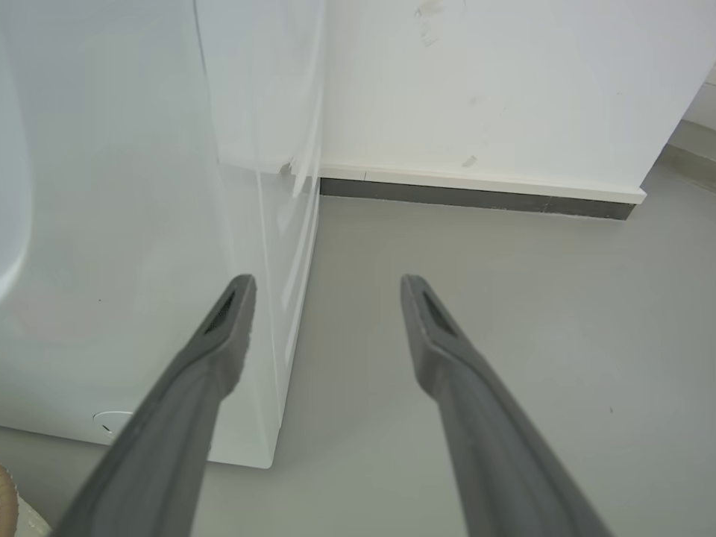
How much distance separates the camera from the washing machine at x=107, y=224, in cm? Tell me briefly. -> 16.7 centimetres or so.
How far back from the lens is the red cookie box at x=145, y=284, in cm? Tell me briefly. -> I don't see the red cookie box anywhere in the frame.
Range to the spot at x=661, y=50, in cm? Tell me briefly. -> The spot at x=661, y=50 sits about 63.2 centimetres away.
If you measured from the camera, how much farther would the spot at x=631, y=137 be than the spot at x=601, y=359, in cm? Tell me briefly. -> Estimated 16.1 centimetres.
